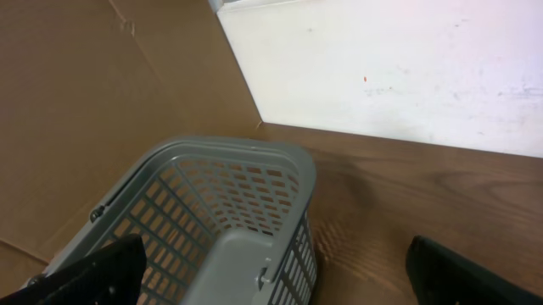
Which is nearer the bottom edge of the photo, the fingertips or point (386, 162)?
the fingertips
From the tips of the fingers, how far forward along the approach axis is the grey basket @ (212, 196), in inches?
about 14 inches
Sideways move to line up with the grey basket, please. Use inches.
left 5 inches
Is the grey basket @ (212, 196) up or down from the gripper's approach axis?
down
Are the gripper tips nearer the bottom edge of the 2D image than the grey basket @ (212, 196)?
yes
